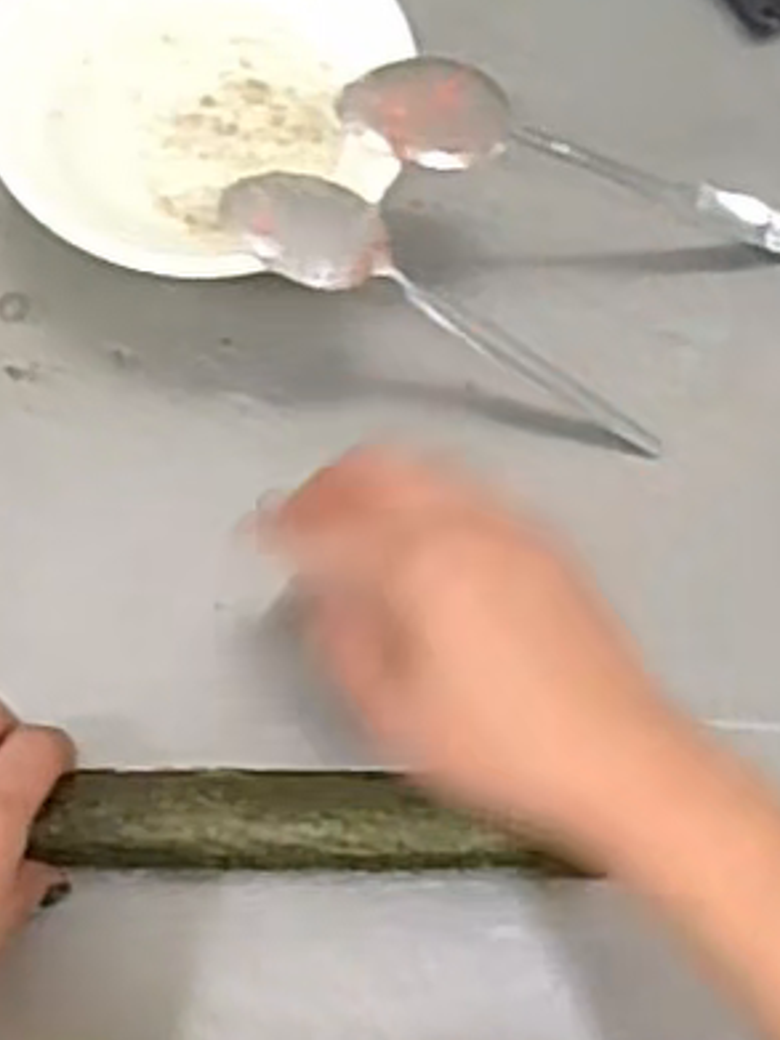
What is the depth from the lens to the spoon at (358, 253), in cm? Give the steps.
Opposite edges: (219, 222), (649, 436)
True size across the view ≈ 16.0 cm
Size in the image = √((649 − 219)² + (436 − 222)²) = 480 px
Focal length ≈ 1630 px
Distance = focal length × true size ÷ size in the image = 1630 × 16.0 ÷ 480 = 54.3 cm
